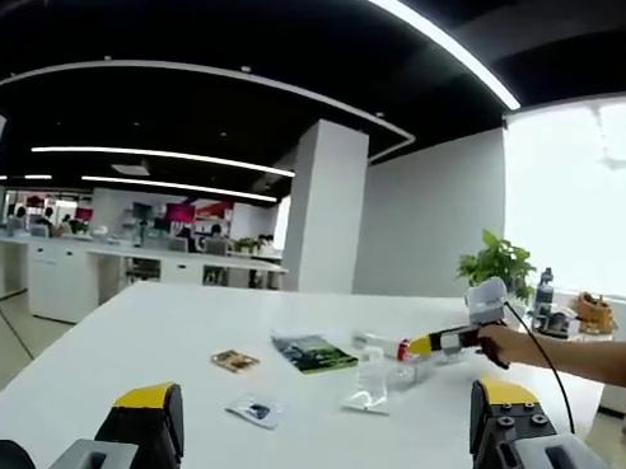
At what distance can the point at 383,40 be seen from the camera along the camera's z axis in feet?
6.062

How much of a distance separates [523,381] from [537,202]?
2306mm

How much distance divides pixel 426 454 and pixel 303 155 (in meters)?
3.469

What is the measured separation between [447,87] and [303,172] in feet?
6.520

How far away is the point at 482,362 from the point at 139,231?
4663 mm

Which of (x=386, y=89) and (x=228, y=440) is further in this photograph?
(x=386, y=89)

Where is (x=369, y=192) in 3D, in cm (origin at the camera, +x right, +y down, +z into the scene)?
(92.0, -69.6, 432.6)

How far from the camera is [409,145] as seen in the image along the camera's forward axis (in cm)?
354.2

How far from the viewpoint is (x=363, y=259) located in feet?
13.621

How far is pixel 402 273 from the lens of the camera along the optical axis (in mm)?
3333

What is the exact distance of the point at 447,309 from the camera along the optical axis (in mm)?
1139

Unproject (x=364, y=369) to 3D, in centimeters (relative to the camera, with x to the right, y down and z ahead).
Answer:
(7.8, 20.4, 36.9)

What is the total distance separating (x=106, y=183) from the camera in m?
4.432

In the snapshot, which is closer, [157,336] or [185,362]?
[185,362]

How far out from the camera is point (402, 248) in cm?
342.6

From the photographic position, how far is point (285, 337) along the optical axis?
0.544 metres

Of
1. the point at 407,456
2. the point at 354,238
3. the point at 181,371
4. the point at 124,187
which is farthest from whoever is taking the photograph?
the point at 124,187

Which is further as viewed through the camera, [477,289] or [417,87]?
[417,87]

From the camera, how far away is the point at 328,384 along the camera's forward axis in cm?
35.2

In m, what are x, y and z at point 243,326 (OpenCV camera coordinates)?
(-0.161, 0.207, 0.580)

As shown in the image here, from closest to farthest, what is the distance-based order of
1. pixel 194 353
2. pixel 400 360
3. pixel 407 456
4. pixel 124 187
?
pixel 407 456 → pixel 194 353 → pixel 400 360 → pixel 124 187

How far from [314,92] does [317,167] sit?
887 millimetres

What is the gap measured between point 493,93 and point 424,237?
1897 millimetres
